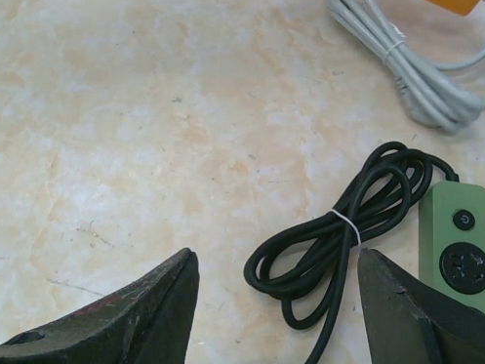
If you stood in front of the camera facing into its lens, which hand would be on the side of the green power strip: right or left? Answer: Left
If someone blew on the green power strip from the side facing the middle of the photo, which way would it drift in the image, right or left? Answer: Right
